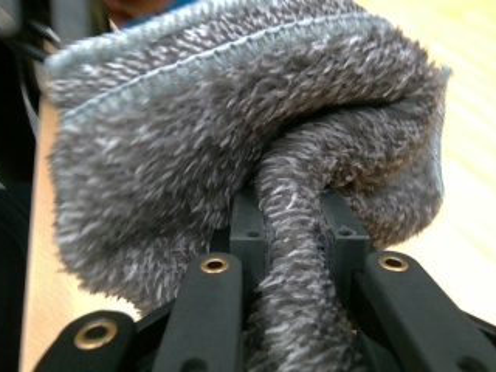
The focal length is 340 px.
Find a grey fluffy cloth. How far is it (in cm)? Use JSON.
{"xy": [276, 95], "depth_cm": 8.2}
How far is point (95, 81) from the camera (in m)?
0.08
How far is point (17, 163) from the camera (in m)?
0.40
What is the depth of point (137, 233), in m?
0.08
